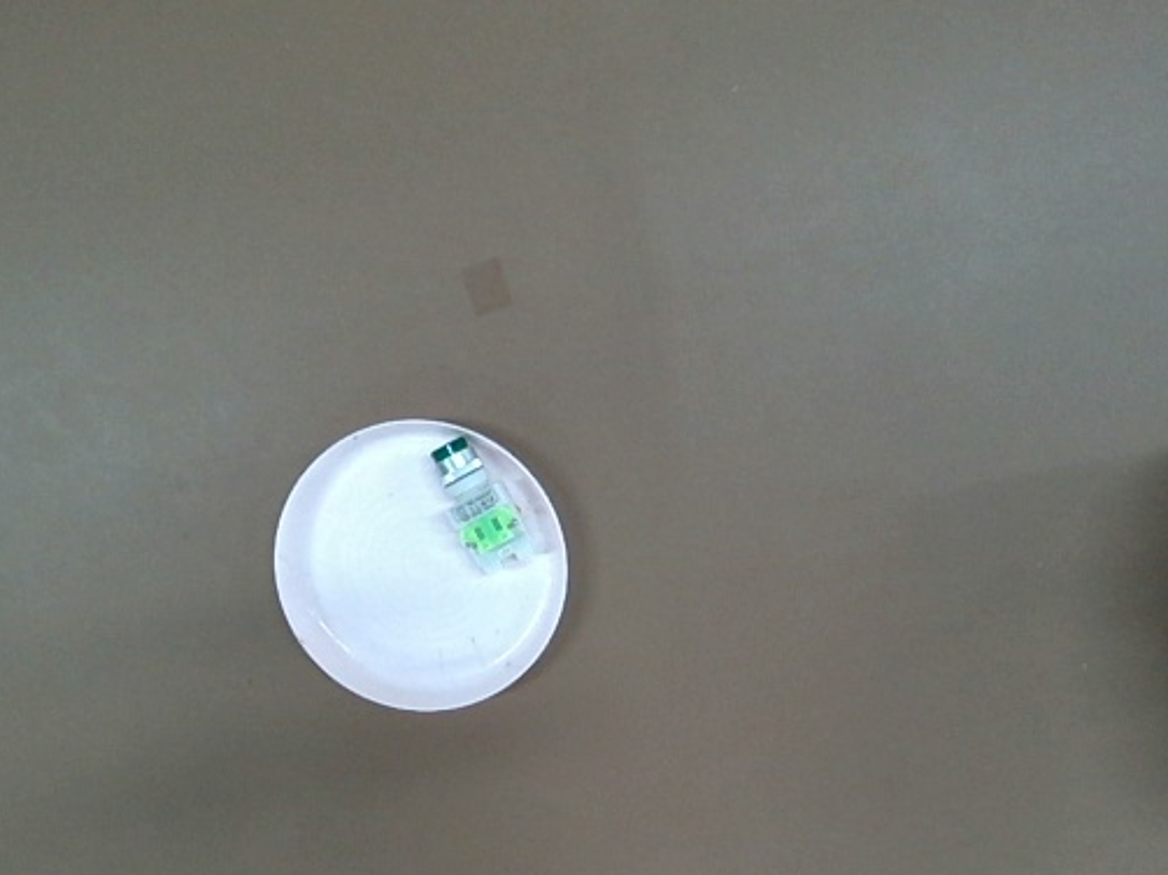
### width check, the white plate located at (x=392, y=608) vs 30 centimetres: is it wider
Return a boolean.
False

